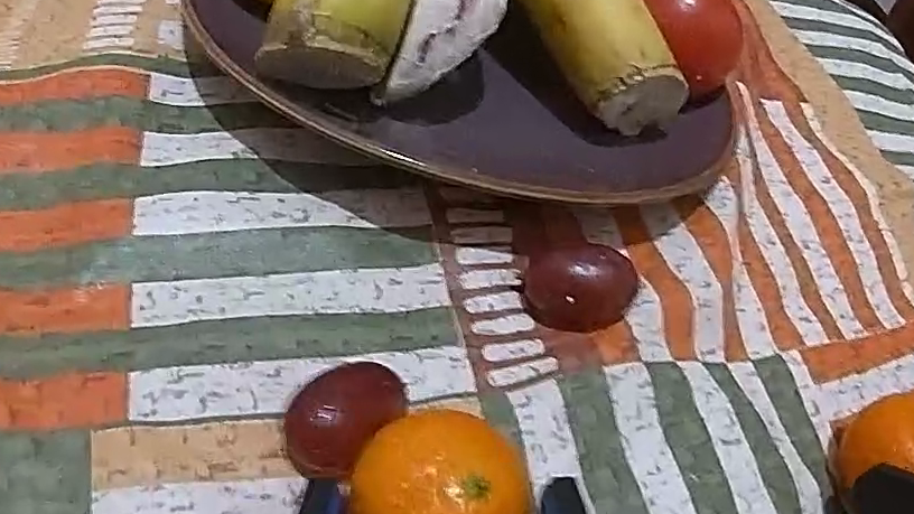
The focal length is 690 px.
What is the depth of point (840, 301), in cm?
21.0
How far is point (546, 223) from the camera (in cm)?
18.5
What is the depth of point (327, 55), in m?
0.152
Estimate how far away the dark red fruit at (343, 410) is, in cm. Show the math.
Actual size: about 2.7 cm
Edges: (294, 466), (384, 365)
Size in the image = sqrt((384 - 294)^2 + (466 - 365)^2) = 135 px
Depth = focal length * actual size / size in the image = 690 * 2.7 / 135 = 13.8 cm
